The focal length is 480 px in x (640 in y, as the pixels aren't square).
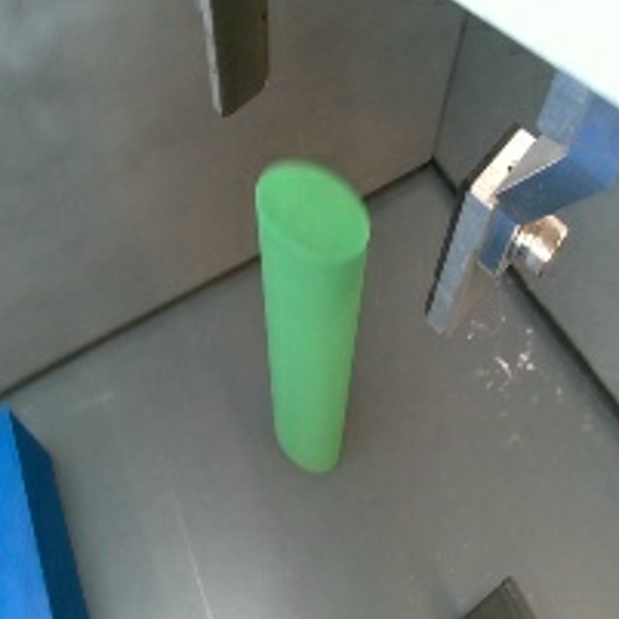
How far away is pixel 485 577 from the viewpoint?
0.261 meters

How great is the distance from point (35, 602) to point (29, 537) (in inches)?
0.86

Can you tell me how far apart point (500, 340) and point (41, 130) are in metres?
0.303

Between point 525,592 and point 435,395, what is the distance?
0.092 metres

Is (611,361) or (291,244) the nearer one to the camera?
(291,244)

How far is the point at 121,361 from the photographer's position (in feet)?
1.015

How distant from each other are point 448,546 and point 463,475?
0.033 metres

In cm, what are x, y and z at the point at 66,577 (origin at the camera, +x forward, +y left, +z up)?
(23.5, 11.8, -9.8)

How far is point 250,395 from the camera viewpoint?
30.2 cm

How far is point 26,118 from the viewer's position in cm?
27.4

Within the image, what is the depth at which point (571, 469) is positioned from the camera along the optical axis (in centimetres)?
28.6

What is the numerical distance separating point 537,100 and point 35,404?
0.363 metres

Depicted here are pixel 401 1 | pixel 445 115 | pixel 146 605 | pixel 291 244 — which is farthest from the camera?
pixel 445 115

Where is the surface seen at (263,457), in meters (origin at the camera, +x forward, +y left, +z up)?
(0.286, 0.027, -0.065)

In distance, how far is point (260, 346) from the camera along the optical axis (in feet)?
1.039

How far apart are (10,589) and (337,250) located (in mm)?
180

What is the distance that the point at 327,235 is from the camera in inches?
6.39

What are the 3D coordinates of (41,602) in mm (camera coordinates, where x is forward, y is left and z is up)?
(206, 114, -93)

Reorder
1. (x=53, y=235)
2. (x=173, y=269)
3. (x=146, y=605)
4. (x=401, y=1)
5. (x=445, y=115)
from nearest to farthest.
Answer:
(x=146, y=605) → (x=53, y=235) → (x=173, y=269) → (x=401, y=1) → (x=445, y=115)

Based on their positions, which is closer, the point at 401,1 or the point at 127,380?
the point at 127,380

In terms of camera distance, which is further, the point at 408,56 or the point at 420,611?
the point at 408,56

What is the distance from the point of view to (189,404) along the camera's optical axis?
11.74 inches

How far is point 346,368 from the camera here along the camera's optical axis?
213mm
